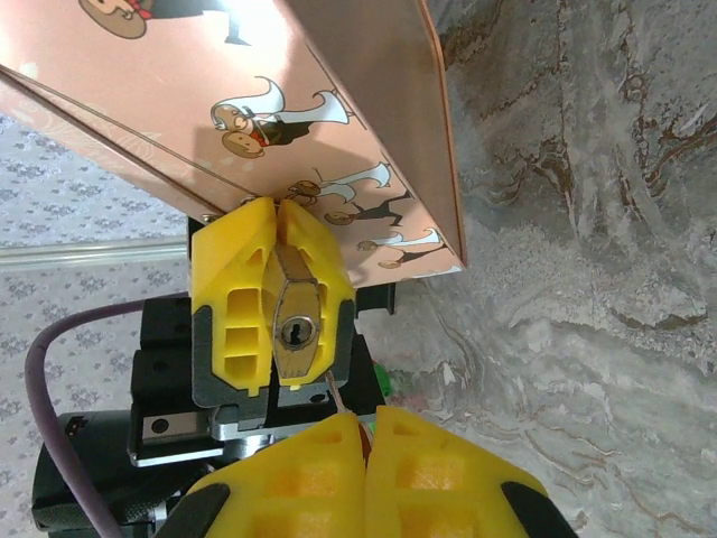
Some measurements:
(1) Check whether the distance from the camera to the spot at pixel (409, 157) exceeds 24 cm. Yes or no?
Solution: no
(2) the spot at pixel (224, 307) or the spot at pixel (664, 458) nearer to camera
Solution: spot at pixel (224, 307)
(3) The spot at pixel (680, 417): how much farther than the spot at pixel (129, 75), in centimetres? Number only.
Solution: 4.8
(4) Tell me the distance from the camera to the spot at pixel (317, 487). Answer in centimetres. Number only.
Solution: 7.2
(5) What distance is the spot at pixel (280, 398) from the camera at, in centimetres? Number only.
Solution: 16.2
